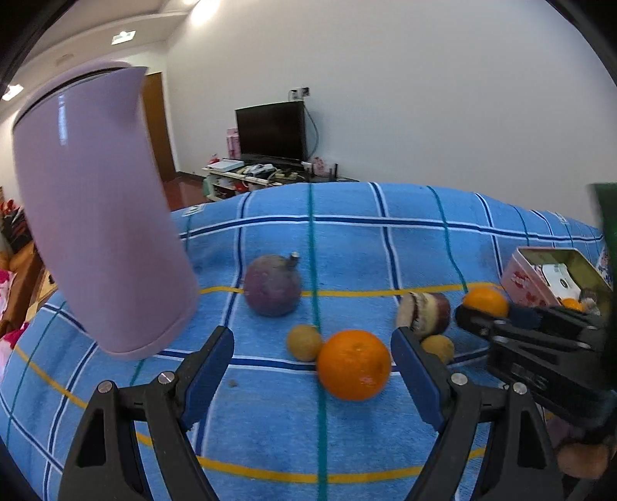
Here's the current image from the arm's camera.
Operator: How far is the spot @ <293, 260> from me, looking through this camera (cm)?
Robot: About 17.9 cm.
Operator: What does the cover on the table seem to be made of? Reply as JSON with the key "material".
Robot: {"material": "fabric"}
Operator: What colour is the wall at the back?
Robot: The wall at the back is white.
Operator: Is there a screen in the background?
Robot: Yes, there is a black screen in the background.
